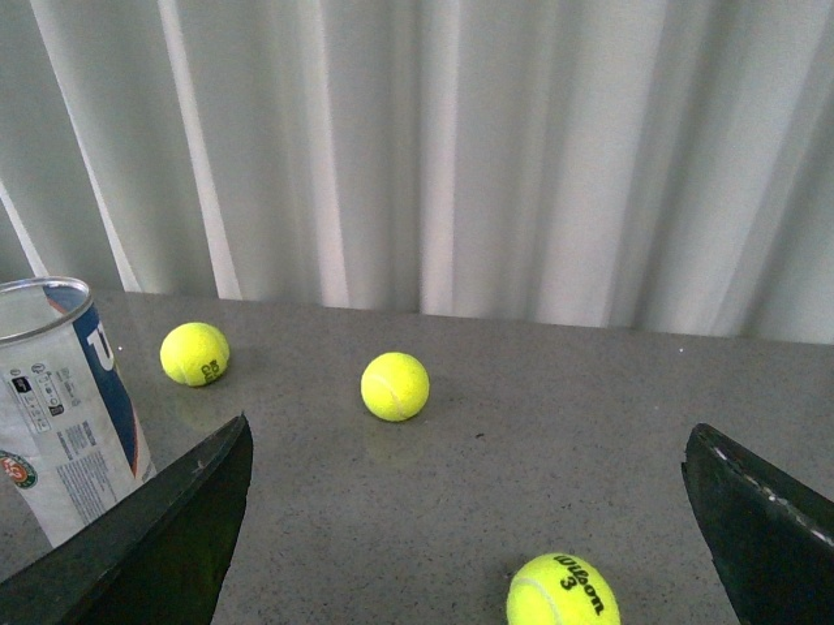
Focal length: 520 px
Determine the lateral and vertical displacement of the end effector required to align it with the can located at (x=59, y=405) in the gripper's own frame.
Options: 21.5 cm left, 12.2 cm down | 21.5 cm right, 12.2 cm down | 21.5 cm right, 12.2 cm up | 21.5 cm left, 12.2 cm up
21.5 cm left, 12.2 cm down
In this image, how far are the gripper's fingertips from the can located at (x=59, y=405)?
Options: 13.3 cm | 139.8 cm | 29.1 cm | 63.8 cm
29.1 cm
